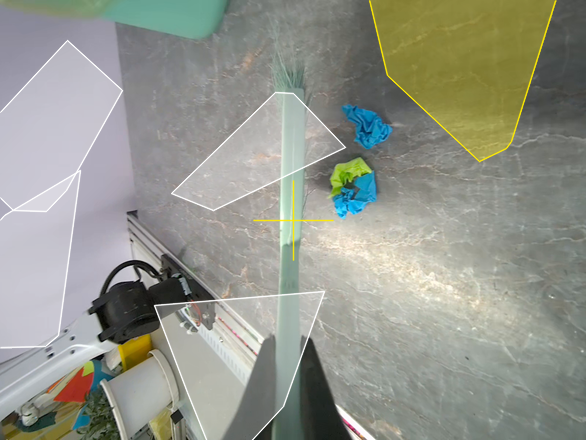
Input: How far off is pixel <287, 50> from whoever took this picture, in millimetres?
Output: Roughly 238 mm
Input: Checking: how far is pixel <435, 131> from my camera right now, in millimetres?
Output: Roughly 177 mm
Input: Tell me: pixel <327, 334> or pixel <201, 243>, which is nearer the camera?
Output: Pixel <327, 334>
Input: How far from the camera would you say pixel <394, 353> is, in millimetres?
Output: Roughly 239 mm
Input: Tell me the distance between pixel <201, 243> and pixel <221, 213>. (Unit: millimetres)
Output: Roughly 96 mm
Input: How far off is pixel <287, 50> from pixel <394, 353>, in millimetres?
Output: Roughly 291 mm
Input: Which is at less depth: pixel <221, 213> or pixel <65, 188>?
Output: Pixel <221, 213>
